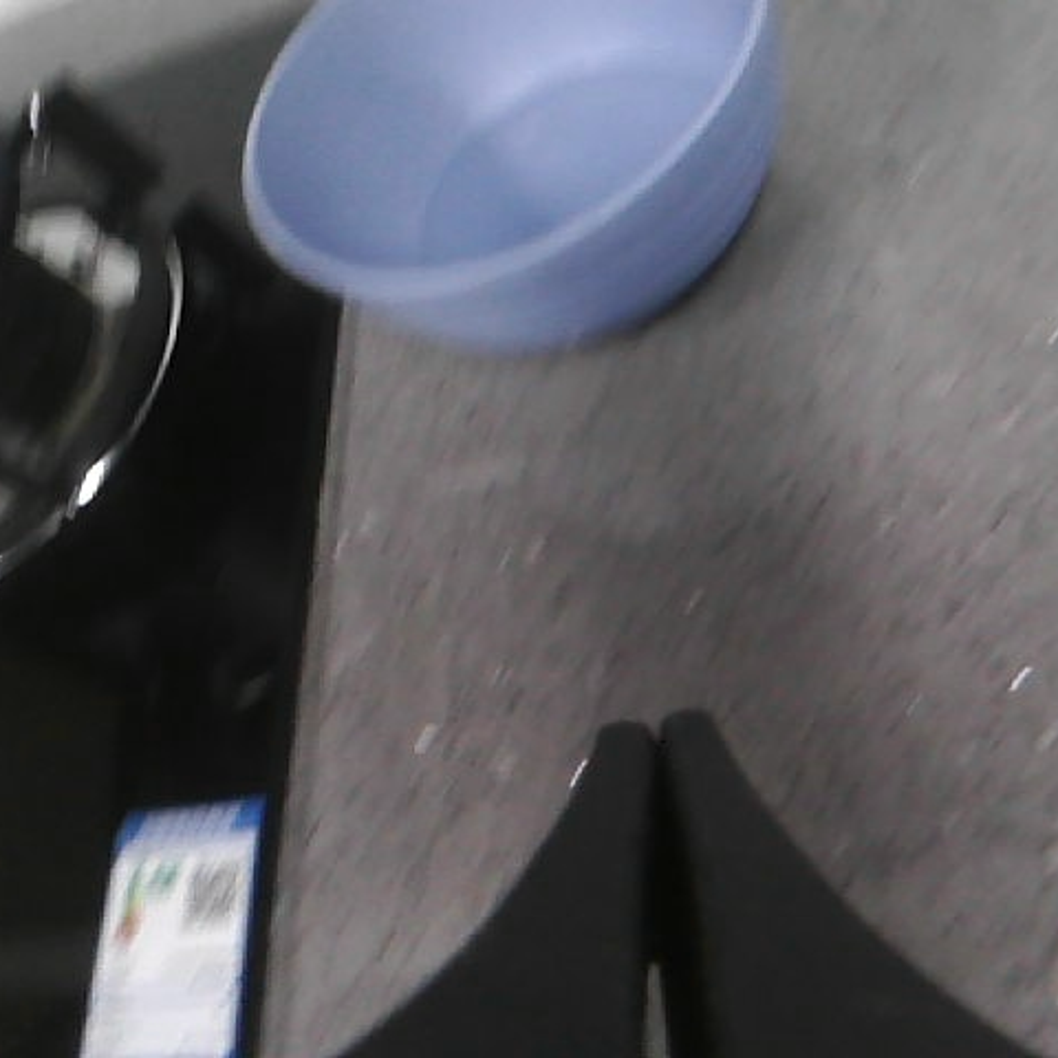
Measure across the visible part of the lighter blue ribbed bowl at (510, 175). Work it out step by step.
Real size ≈ 13.7 cm
Edge pixels: (243, 176), (763, 176)
Apparent size = 763 - 243 = 520 px
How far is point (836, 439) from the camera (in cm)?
27.3
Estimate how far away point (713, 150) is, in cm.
24.4
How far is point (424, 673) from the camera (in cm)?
28.5
